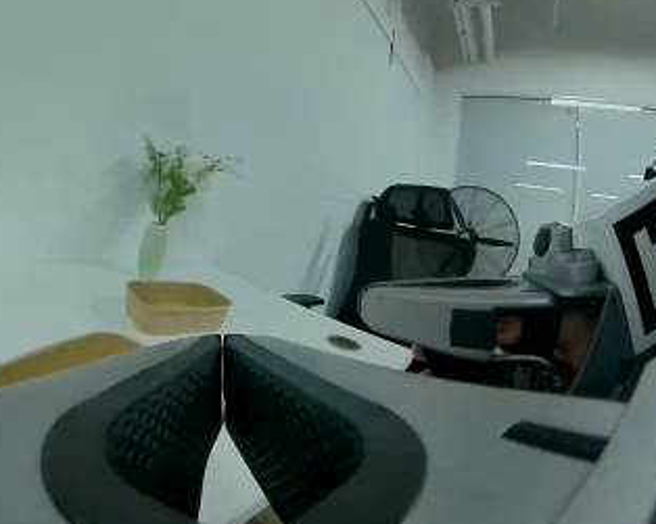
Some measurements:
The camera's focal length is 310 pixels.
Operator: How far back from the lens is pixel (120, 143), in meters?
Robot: 0.563 meters
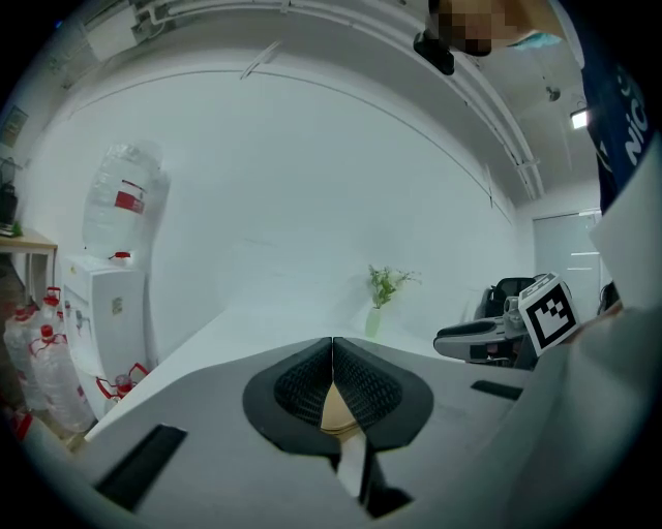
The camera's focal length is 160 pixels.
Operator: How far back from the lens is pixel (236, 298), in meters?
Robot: 0.580 meters
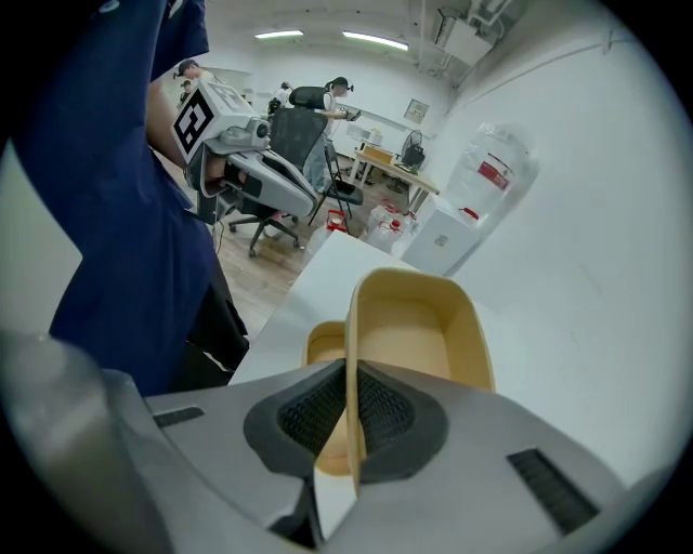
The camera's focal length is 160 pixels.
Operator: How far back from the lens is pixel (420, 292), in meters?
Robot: 0.143 meters
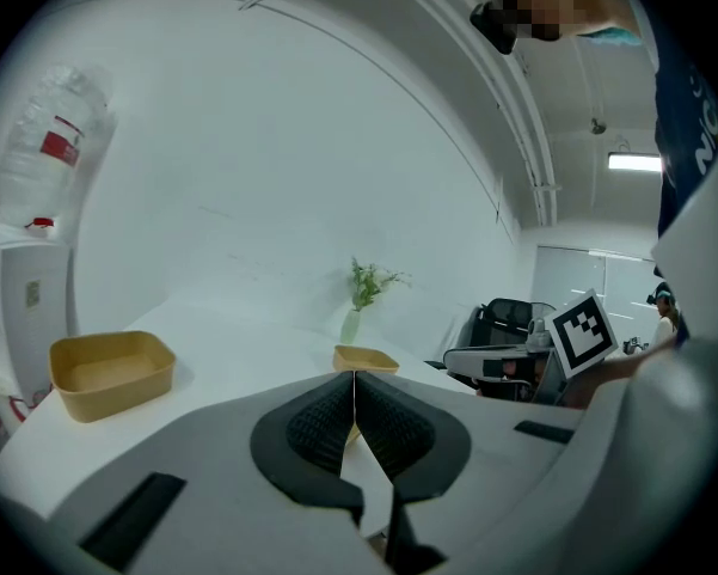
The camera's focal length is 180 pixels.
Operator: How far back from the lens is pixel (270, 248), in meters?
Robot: 0.552 meters
